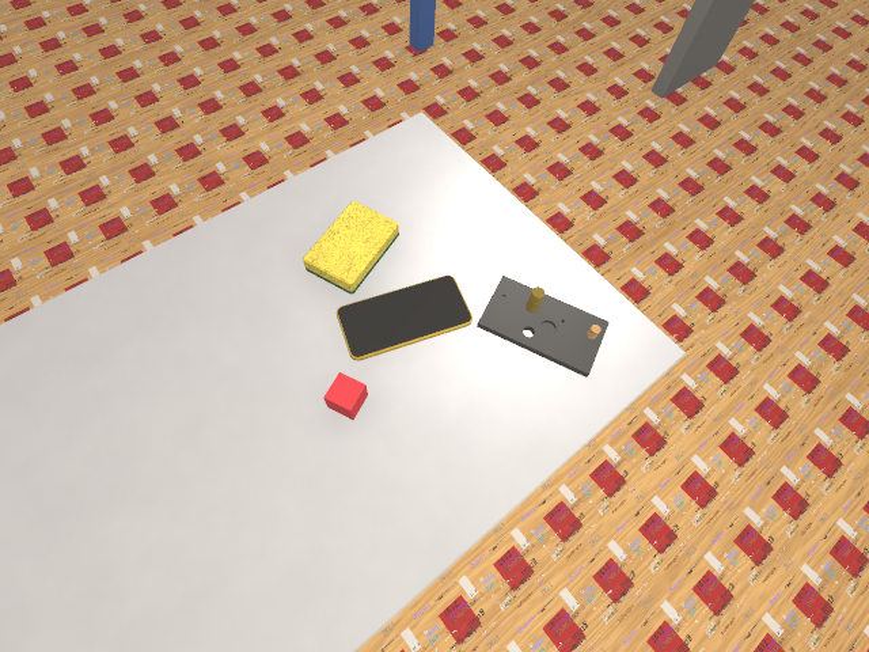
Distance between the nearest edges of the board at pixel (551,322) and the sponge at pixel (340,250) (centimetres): 14.9 cm
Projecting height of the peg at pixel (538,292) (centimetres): 3.6 cm
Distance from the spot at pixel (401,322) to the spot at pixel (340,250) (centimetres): 12.0 cm
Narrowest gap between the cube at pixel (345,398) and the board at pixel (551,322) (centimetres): 15.5 cm
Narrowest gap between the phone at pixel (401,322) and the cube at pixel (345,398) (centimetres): 3.0 cm
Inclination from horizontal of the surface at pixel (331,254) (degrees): 0 deg
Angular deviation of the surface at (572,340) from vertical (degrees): 90 deg
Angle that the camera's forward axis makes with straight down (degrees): 28 deg
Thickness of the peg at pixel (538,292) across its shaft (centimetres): 1.5 cm
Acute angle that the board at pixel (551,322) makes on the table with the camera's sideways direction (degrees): 27 deg
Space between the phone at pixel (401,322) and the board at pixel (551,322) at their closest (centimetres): 0.8 cm
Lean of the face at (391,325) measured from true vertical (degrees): 90 deg
